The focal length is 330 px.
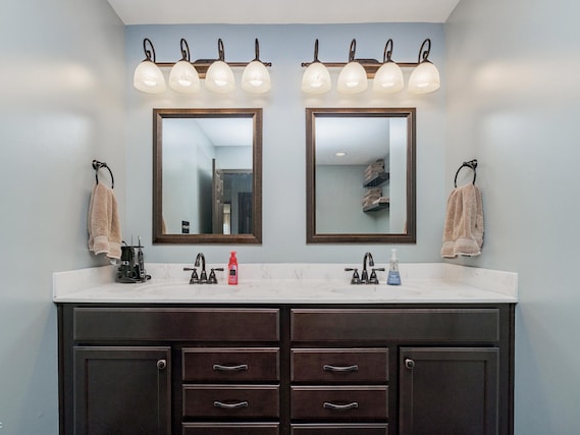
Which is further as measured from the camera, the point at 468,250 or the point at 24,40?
the point at 468,250

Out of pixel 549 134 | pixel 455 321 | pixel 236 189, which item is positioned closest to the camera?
pixel 549 134

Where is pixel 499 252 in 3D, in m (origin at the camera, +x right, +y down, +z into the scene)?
(0.97, 0.16, 1.52)

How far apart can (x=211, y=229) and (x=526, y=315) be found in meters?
1.63

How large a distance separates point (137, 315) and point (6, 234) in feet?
1.88

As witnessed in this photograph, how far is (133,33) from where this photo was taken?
6.60 ft

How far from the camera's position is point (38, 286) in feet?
4.33

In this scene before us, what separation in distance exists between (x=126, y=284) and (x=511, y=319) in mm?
1916

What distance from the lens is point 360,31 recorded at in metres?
2.01

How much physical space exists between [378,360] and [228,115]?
1.57 meters

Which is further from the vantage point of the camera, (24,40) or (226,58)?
(226,58)

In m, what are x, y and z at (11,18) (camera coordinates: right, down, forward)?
(-1.01, -0.72, 1.17)

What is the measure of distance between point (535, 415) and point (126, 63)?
8.98 feet

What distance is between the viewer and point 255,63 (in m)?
1.89

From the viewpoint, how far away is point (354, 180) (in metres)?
1.99

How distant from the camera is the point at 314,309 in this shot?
144 centimetres

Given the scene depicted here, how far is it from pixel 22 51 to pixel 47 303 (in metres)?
1.00

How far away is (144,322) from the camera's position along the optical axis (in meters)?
1.43

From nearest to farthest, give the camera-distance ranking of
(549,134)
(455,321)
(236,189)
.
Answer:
(549,134)
(455,321)
(236,189)

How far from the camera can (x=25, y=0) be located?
4.08 ft

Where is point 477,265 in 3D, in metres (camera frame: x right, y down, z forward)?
(0.97, 0.25, 1.69)

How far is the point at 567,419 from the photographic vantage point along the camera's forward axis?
1.16 m

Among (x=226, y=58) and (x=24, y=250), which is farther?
(x=226, y=58)
